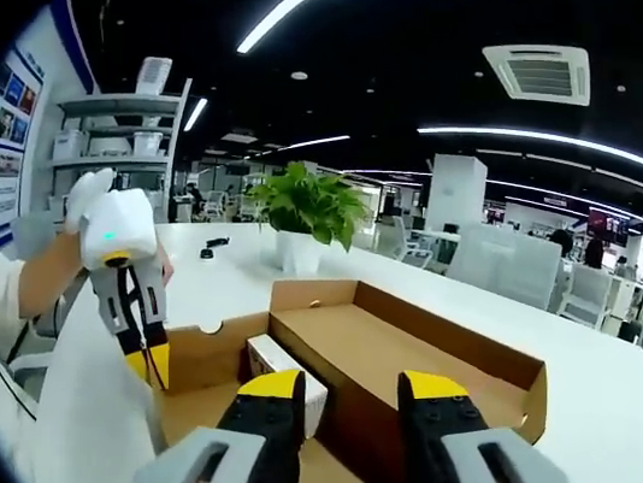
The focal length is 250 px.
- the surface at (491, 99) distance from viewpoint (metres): 2.1
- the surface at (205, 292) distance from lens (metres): 0.5
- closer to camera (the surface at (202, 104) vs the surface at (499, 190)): surface at (202, 104)
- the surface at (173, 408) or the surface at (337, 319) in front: surface at (173, 408)
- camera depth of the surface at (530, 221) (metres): 3.7
